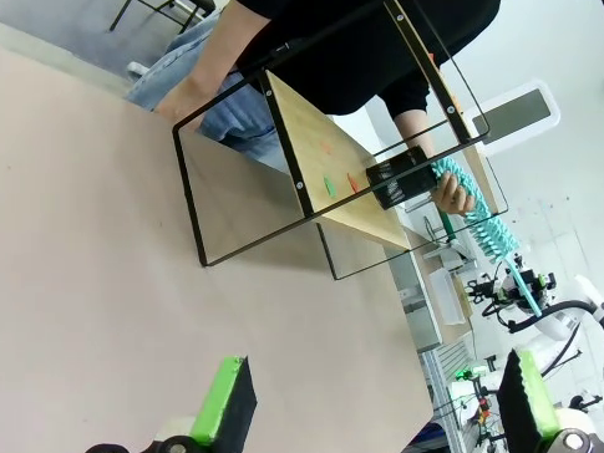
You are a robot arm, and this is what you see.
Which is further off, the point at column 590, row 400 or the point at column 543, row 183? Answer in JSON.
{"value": "point at column 543, row 183"}

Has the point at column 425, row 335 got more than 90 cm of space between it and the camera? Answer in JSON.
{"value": true}

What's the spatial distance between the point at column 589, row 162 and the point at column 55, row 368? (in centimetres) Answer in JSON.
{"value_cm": 359}

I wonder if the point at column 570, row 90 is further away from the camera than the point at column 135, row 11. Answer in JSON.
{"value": true}

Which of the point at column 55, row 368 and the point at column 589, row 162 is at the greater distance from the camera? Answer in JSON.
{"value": "point at column 589, row 162"}

